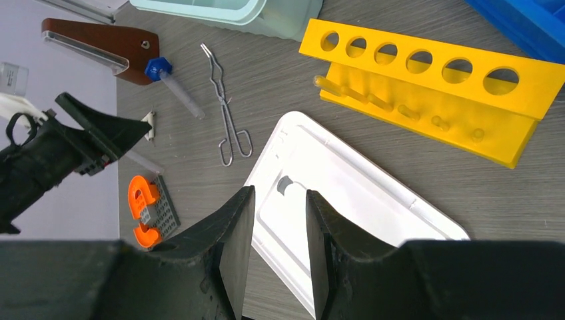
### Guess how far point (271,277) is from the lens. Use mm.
about 458 mm

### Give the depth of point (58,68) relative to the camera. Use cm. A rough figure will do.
about 72 cm

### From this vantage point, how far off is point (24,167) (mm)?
about 325 mm

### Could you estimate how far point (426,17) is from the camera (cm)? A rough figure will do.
about 33 cm

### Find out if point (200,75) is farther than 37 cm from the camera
yes

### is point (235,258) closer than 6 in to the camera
yes

